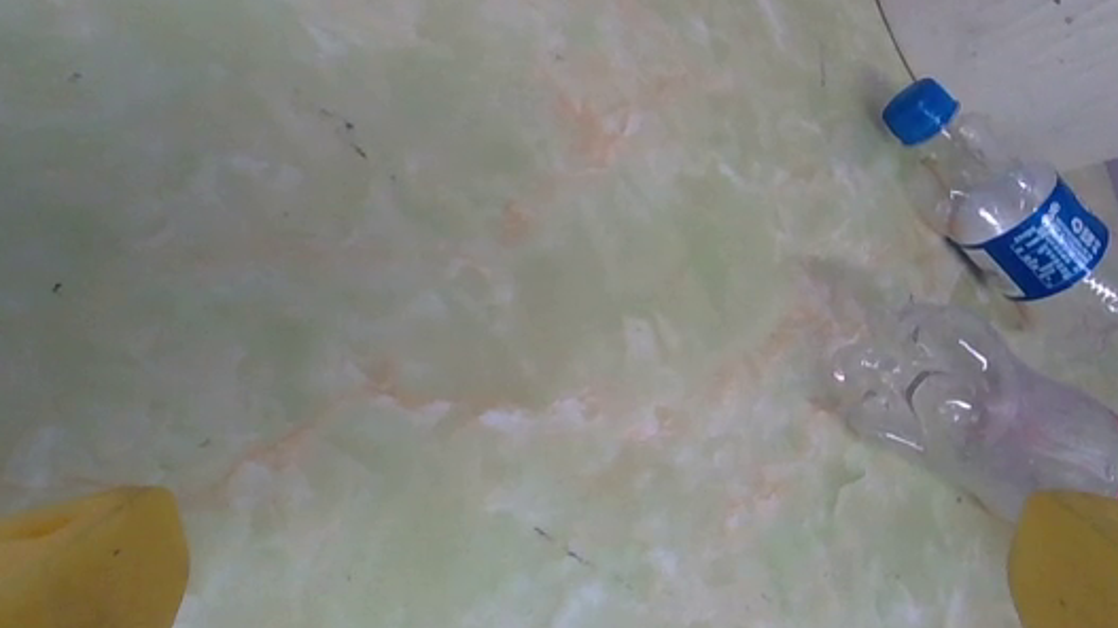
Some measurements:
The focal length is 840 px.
If you index the photo as a matrix with rows counted from the top, does the blue cap at x=921, y=109 sit in a later row than the blue-capped bottle at x=998, y=204? -> no
A snug case is made for the blue cap at x=921, y=109 and another for the blue-capped bottle at x=998, y=204. Which case should the gripper reach for to store the blue-capped bottle at x=998, y=204, the bigger box or the smaller box? -> the bigger box
Suppose the wrist-camera picture is spun 180 degrees. Of the blue-capped bottle at x=998, y=204 or the blue cap at x=921, y=109, which ends up closer to the image's top? -> the blue-capped bottle
If someone wrote a minus sign in front of their answer for the length of the blue-capped bottle at x=998, y=204 minus the length of the blue cap at x=921, y=109, did they err? -> yes
Swinging the camera left or right would put the blue-capped bottle at x=998, y=204 closer to the centre of view. Which is it? -> right
